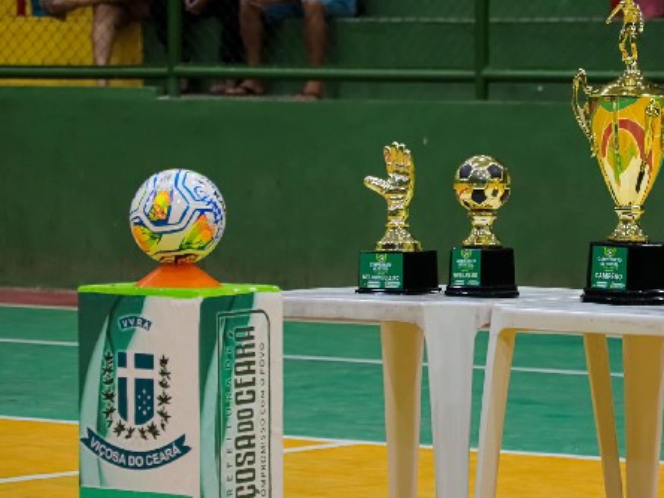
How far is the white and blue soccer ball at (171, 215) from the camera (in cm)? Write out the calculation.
Opposite edges: (128, 215), (226, 215)
Real size ≈ 21.0 cm
Apparent size = 226 − 128 = 98 px
Focal length ≈ 3090 px
Depth = focal length × real size / apparent size = 3090 × 21.0 / 98 = 662.1 cm
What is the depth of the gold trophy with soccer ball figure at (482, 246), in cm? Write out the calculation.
Opposite edges: (489, 155), (481, 297)
Real size ≈ 38.4 cm
Apparent size = √((489 − 481)² + (297 − 155)²) = 142 px
Depth = focal length × real size / apparent size = 3090 × 38.4 / 142 = 835.6 cm
